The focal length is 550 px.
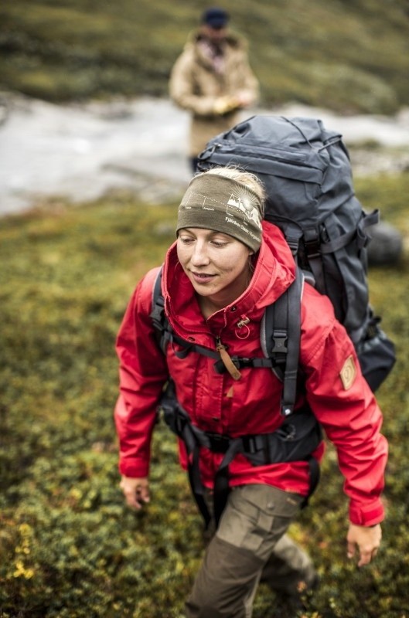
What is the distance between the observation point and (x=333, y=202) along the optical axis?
3609 mm

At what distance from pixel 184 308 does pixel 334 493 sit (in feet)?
11.8

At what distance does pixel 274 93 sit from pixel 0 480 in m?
35.0

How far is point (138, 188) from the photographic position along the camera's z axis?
1836cm

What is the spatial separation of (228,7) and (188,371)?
5732 centimetres

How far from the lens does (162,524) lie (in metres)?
5.62

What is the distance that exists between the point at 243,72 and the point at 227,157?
26.0ft

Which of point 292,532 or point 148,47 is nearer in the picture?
point 292,532

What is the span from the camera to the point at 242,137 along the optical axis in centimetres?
374

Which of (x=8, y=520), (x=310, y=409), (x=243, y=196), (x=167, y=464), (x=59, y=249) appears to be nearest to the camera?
(x=243, y=196)

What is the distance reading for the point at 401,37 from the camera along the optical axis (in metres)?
58.8

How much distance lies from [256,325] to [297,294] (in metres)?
0.32

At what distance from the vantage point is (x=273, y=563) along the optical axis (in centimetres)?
471

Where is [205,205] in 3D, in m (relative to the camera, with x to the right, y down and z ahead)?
(0.00, -0.62, 3.26)

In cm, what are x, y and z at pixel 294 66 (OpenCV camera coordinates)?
(728, -1949, 4397)

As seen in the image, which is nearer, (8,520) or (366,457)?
(366,457)

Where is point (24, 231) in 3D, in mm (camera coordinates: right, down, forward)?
(-4515, -1948, 13703)

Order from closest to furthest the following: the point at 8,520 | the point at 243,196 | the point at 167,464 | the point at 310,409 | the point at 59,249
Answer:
1. the point at 243,196
2. the point at 310,409
3. the point at 8,520
4. the point at 167,464
5. the point at 59,249

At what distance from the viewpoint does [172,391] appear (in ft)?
14.0

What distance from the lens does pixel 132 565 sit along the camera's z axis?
5.05 meters

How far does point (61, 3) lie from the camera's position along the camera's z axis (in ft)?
148

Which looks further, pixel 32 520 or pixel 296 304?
pixel 32 520

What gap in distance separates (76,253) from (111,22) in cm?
3765
